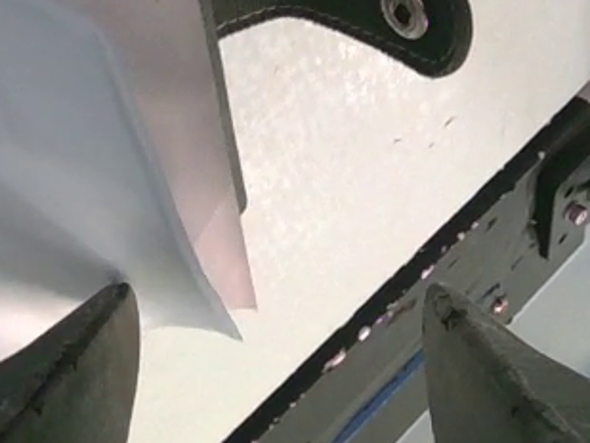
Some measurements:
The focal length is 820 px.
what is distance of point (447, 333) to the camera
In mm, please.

125 mm.

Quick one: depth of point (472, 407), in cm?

10.8 cm.

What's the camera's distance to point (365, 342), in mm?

305 mm.

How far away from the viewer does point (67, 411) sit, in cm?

9.9 cm.

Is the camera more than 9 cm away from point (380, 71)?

Yes.

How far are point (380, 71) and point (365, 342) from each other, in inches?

4.9 in.

